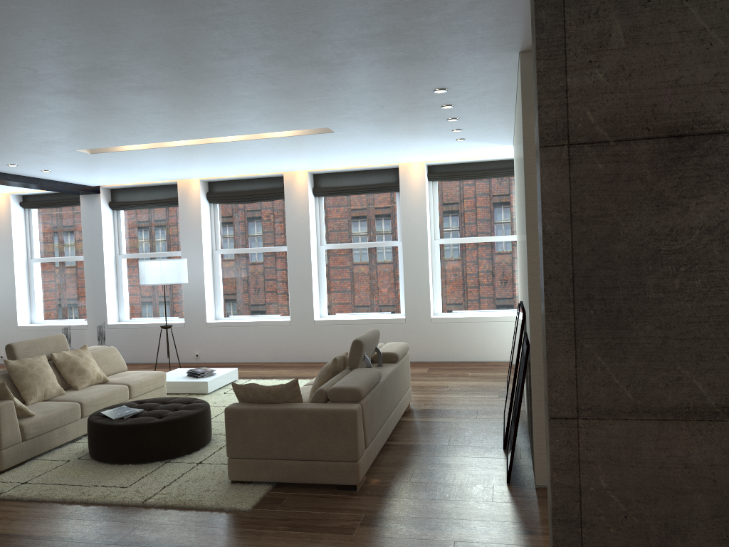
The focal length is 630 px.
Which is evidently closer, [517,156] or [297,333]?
[517,156]

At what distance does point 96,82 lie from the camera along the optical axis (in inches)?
180

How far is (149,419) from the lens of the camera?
5.30 meters

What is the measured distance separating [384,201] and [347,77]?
17.3 feet

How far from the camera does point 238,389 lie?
4.70 meters

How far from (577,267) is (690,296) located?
0.40m

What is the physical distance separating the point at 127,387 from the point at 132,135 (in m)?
2.66

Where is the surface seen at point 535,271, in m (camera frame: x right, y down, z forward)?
(1.17, -0.01, 4.33)

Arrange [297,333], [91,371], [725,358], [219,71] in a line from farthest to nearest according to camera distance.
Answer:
[297,333], [91,371], [219,71], [725,358]

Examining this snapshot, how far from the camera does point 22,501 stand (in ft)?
14.9

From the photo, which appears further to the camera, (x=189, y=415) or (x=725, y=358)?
(x=189, y=415)

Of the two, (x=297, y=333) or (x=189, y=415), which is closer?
(x=189, y=415)

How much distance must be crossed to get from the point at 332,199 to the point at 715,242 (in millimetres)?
8224

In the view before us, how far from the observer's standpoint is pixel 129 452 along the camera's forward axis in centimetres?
518

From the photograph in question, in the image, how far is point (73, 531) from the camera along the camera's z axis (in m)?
3.98

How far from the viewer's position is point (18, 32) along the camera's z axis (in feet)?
11.7

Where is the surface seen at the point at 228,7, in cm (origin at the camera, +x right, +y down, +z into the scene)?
(-72, -140, 333)

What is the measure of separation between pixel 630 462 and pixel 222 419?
499 cm

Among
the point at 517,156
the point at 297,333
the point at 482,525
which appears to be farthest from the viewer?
the point at 297,333

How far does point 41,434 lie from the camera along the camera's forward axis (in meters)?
5.54

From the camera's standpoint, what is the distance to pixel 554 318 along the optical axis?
2.34 metres

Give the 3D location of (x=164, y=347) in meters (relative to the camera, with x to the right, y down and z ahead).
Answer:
(-3.34, 1.24, 10.52)

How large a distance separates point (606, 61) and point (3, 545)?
418cm
